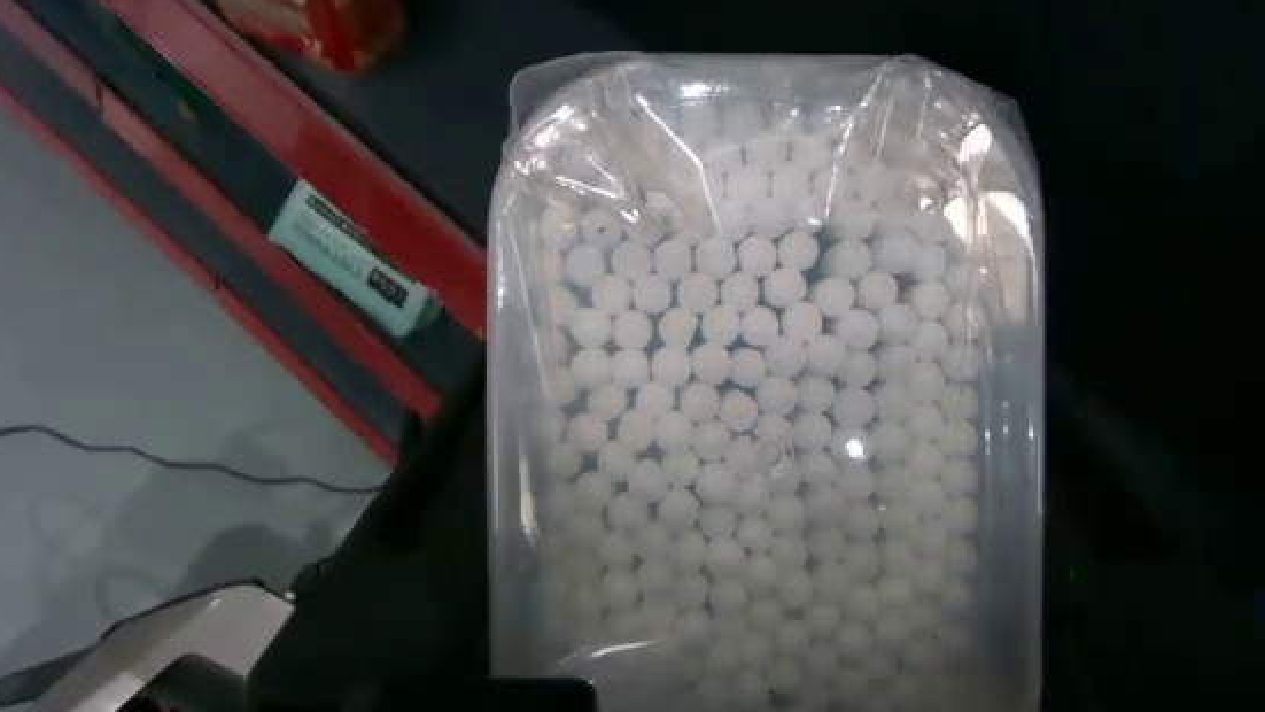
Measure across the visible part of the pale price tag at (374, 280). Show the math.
Actual size ≈ 18.4 cm
Edge pixels: (283, 207), (430, 325)
Apparent size = √((430 - 283)² + (325 - 207)²) = 189 px
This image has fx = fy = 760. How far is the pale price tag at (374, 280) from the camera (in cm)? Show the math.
Distance from the camera = focal length × actual size / apparent size = 760 × 18.4 / 189 = 74.0 cm
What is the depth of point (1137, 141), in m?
0.331
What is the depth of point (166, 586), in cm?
112.0
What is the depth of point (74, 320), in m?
1.211
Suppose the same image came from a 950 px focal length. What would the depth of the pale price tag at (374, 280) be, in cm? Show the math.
Distance from the camera = focal length × actual size / apparent size = 950 × 18.4 / 189 = 92.5 cm
